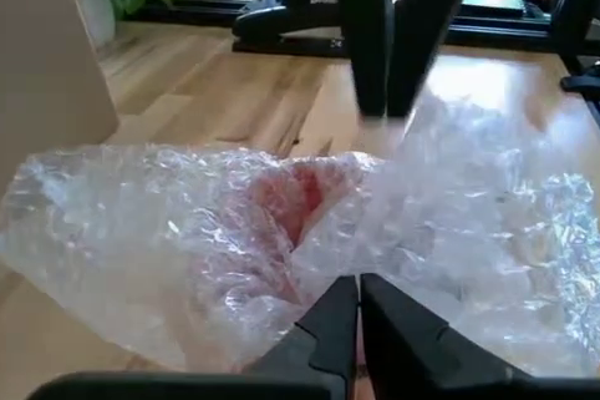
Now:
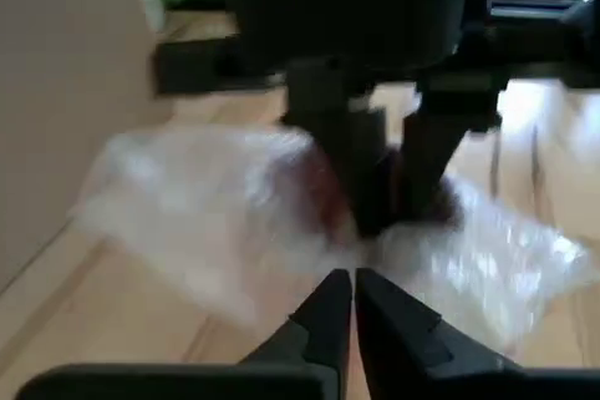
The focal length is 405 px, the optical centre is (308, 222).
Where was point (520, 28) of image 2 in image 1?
moved
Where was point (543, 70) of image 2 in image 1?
moved
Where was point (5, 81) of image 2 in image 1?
out of view
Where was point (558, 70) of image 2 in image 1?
moved
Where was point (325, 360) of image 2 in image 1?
on the gripper
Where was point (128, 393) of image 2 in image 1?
on the gripper
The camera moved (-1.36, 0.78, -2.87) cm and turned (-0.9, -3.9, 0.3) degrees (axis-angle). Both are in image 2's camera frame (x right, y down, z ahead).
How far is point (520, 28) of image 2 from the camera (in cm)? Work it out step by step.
Same point in image 1: it moved, so can't triangulate
Estimated depth ≈ 12.9 cm
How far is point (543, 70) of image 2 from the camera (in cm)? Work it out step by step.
Same point in image 1: it moved, so can't triangulate
Estimated depth ≈ 12.9 cm
